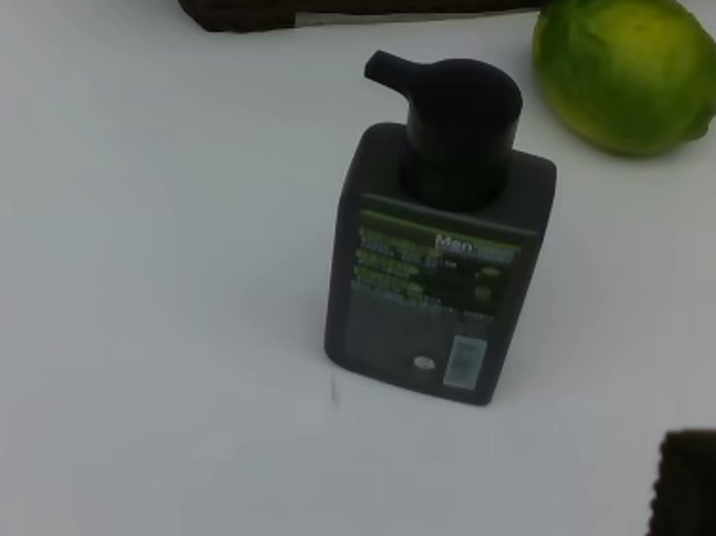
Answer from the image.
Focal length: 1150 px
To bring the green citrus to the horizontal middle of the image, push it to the left.
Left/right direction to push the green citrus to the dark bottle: left.
